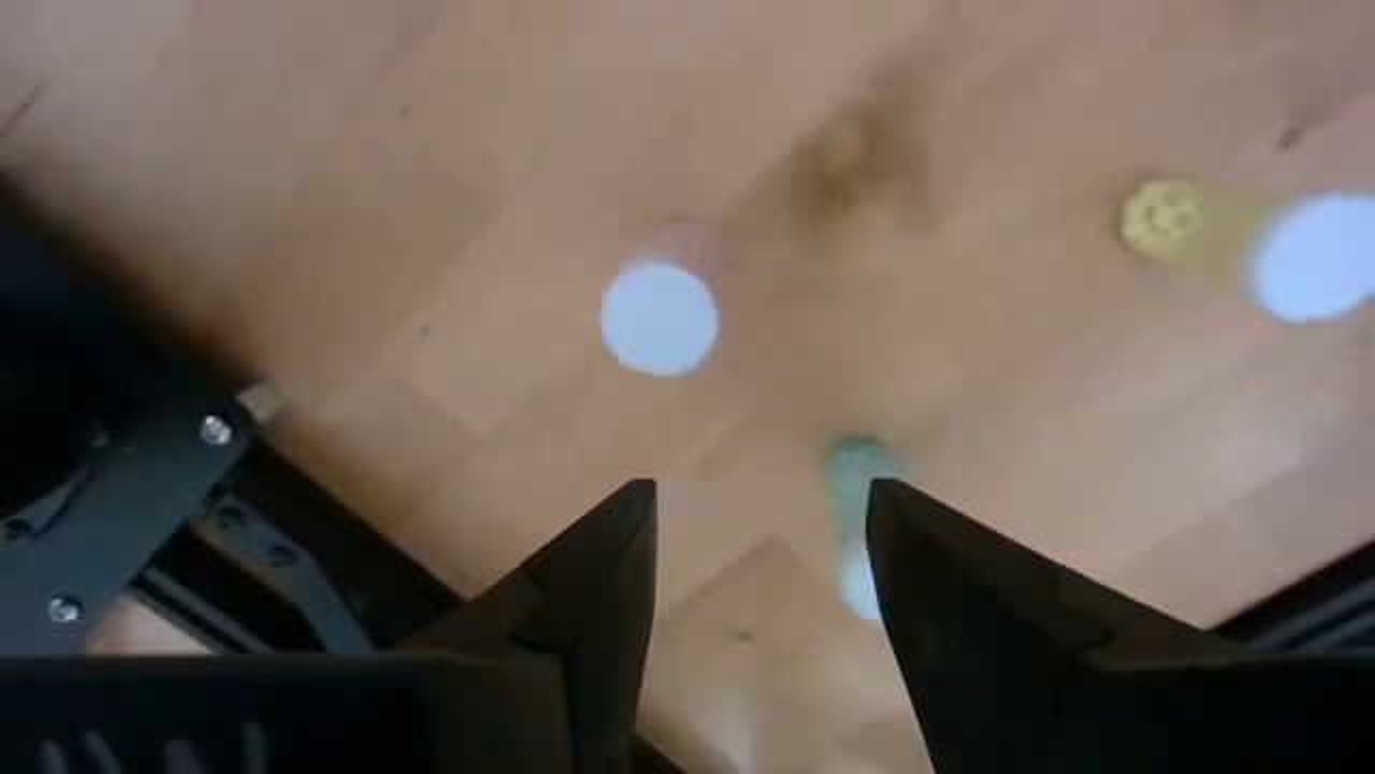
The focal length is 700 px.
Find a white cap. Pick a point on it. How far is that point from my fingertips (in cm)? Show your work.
Where the fingertips would meet: at (758, 515), depth ≈ 11.0 cm
White cap: at (660, 321), depth ≈ 15.7 cm
Ahead = object depth - fingertip depth = 15.7 - 11.0 = 4.7 cm
Right of the fingertips ≈ -1.8 cm
Down from the fingertips ≈ -3.5 cm
Total distance = sqrt(ahead^2 + right^2 + down^2) = sqrt(4.7^2 + (-1.8)^2 + (-3.5)^2) = 6.1 cm
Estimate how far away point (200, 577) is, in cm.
24.6
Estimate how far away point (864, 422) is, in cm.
23.0
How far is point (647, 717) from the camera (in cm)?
28.7
